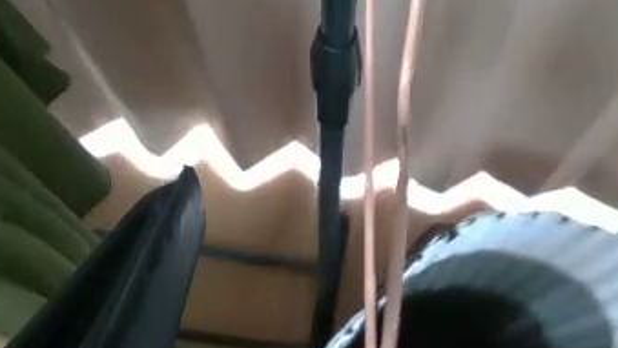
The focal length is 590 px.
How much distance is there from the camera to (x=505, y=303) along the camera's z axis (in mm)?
959

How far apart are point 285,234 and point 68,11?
529 mm

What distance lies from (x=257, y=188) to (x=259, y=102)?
197 millimetres

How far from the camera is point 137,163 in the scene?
1.145 m

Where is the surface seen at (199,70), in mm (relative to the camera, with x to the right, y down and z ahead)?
(-159, -152, 918)

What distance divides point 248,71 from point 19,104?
417 millimetres

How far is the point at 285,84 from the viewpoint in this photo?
96.6 cm

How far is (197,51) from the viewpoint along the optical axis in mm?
879

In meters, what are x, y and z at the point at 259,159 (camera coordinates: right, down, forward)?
(-0.092, -0.026, 1.166)

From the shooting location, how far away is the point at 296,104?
1.023 meters

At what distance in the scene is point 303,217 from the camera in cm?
113.3

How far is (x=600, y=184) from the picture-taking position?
1148mm

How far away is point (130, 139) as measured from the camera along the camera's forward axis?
3.661ft

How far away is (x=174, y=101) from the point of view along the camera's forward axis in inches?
39.23

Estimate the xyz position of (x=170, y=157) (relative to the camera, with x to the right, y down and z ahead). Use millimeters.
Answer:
(-256, -29, 1152)

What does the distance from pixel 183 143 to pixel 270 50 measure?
0.323 metres
